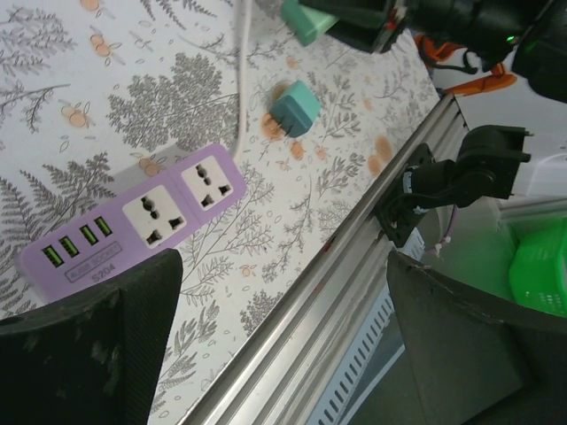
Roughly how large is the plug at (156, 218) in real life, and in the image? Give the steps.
Real span ≈ 3.3 cm
Endpoints: (141, 195), (169, 237)
Span in the image = √((169 − 141)² + (237 − 195)²) = 50 px
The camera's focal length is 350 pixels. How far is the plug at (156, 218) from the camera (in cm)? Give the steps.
Depth = focal length × real span / span in the image = 350 × 3.3 / 50 = 23.1 cm
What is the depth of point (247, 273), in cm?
31.2
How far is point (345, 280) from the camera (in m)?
0.40
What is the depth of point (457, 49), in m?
0.65
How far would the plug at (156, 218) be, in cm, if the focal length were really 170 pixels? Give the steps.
Depth = focal length × real span / span in the image = 170 × 3.3 / 50 = 11.2 cm
